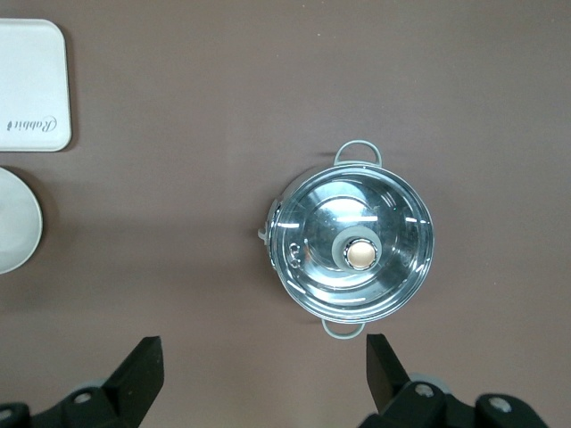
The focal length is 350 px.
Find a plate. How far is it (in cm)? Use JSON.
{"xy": [20, 213], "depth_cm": 61.9}
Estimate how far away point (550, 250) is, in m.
0.65
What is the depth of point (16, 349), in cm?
65.7
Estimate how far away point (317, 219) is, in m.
0.61
